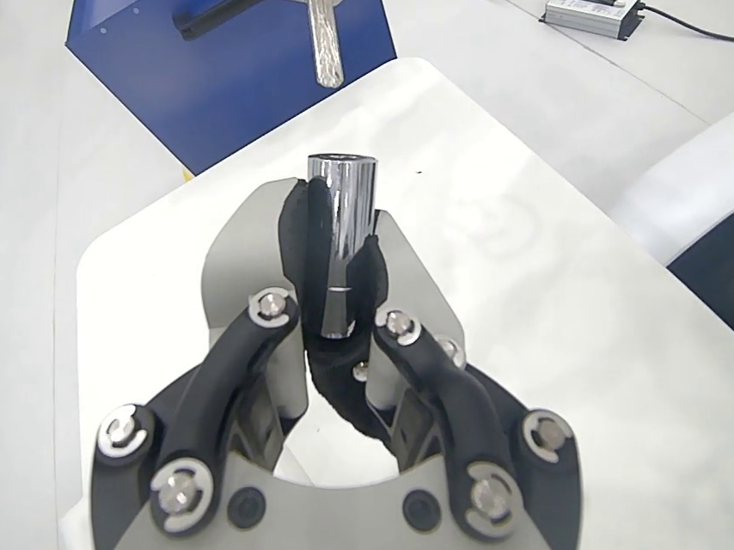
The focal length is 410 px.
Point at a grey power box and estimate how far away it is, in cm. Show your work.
Location: (603, 12)
Opposite edges: (549, 0), (641, 20)
Size in the image = sqrt((641 - 549)**2 + (20 - 0)**2) = 94 px
True size ~ 28.9 cm
Depth = focal length * true size / size in the image = 410 * 28.9 / 94 = 126.1 cm
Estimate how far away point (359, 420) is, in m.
0.111
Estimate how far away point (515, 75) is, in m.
1.337
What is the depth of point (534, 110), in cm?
123.7
